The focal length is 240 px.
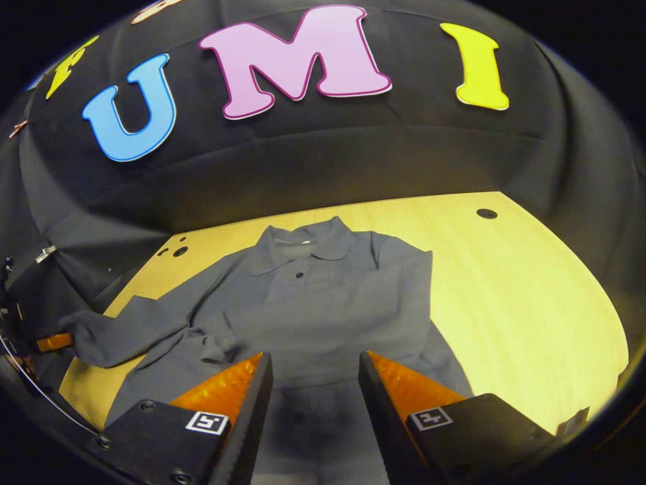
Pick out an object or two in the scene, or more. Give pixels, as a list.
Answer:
- table (521, 294)

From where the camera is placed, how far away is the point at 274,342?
0.944ft

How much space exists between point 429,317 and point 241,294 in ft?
1.029

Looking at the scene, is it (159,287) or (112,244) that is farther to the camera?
(112,244)

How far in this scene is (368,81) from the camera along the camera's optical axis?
1.201 feet

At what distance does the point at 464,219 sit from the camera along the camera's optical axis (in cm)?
47.4

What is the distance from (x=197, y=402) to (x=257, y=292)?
33.2 centimetres

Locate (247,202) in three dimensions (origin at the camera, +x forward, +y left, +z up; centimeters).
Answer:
(61.5, 20.3, 12.7)

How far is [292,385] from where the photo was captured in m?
0.224

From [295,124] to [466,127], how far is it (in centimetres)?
40.0

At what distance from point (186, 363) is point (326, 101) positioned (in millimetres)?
589

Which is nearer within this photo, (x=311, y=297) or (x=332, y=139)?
(x=311, y=297)

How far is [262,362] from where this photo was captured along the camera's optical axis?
12.5 centimetres

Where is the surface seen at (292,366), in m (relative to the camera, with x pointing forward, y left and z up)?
(0.249, 0.034, -0.169)

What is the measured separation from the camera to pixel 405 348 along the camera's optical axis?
0.227 metres

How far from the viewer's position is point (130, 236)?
1.964ft

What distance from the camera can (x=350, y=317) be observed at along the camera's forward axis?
0.303m

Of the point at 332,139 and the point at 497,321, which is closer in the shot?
the point at 497,321
